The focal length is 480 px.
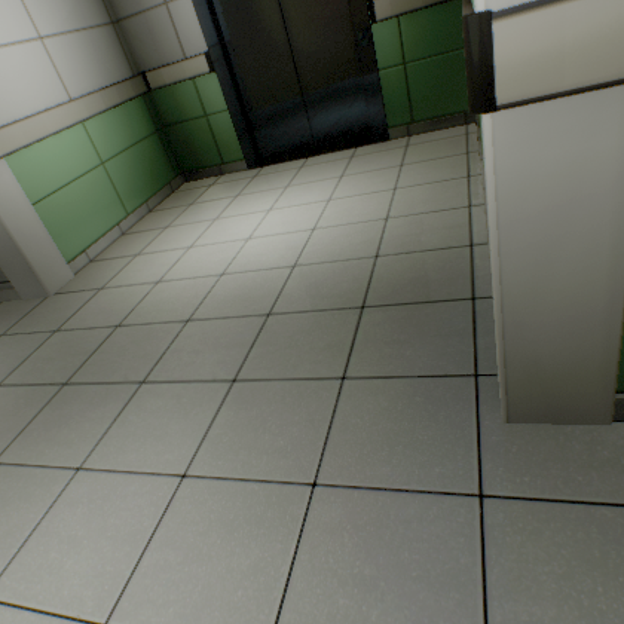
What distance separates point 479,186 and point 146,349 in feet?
7.54

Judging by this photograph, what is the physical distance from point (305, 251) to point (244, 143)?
240 cm

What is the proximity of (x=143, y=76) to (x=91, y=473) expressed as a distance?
13.9 feet

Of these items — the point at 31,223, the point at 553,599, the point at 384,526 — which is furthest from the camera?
the point at 31,223

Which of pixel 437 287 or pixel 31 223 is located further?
pixel 31 223

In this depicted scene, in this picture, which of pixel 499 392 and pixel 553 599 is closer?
pixel 553 599

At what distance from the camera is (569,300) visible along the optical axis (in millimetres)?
1247

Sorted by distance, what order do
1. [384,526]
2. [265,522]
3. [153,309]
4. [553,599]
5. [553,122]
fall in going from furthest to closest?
[153,309] > [265,522] > [384,526] > [553,599] > [553,122]

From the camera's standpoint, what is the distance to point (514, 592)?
1138mm

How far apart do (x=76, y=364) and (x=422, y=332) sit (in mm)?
1850

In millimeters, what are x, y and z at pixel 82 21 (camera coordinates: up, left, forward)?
(2509, 1989, 4060)

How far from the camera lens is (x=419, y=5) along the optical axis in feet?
12.6

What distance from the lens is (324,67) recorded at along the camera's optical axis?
14.5ft

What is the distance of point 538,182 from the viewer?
1.10 metres

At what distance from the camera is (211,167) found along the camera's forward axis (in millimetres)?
5149

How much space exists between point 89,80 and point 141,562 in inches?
161

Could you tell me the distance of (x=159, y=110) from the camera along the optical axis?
16.1 ft

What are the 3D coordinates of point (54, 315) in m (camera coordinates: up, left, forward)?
(-0.03, 1.77, 3.20)

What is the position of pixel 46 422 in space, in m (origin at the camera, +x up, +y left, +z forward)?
(-0.52, 1.25, 2.18)

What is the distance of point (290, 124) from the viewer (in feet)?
15.7

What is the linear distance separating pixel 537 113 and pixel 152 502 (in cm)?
161

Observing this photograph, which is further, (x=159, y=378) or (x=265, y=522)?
(x=159, y=378)

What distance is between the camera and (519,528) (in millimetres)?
1260
